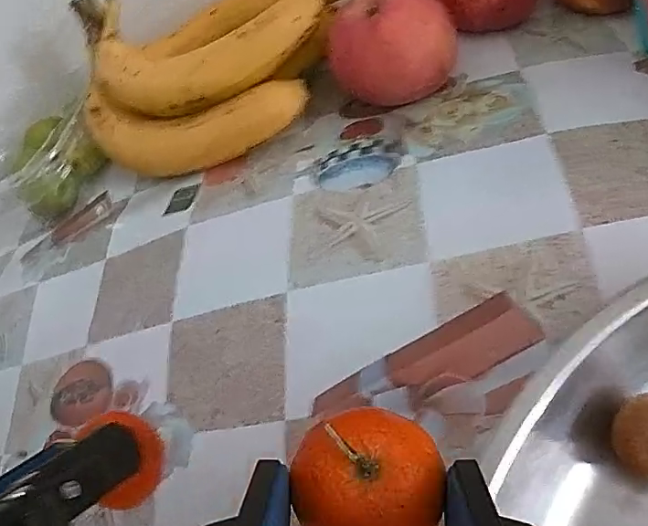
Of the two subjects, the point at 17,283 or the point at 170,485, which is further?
the point at 17,283

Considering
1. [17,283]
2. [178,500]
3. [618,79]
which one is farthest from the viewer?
[17,283]

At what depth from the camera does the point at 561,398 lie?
0.154m

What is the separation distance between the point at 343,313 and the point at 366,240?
1.51 inches

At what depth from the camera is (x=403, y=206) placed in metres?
0.260

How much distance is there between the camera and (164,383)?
10.24 inches

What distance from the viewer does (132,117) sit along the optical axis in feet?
1.162

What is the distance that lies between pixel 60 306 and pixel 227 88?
171 mm

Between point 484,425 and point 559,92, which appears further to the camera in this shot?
point 559,92

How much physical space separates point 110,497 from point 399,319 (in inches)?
5.19

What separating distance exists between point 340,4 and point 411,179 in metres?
0.137

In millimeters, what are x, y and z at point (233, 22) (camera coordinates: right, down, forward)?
(-59, -155, 332)

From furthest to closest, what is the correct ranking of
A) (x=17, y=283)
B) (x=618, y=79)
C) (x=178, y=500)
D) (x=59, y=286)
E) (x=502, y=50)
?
1. (x=17, y=283)
2. (x=59, y=286)
3. (x=502, y=50)
4. (x=618, y=79)
5. (x=178, y=500)

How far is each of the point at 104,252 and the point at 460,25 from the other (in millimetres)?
264

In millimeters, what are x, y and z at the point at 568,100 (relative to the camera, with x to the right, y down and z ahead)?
(123, -87, 261)

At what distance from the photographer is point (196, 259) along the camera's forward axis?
0.297 metres

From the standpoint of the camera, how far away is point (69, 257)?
35.9 cm

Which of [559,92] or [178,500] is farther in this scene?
[559,92]

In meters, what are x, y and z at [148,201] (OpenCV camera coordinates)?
(-0.115, -0.042, 0.356)

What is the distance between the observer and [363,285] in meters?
0.242

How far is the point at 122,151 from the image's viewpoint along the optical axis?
353 mm

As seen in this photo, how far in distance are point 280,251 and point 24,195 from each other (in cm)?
23.9

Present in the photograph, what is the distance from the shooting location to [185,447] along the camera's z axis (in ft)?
0.768
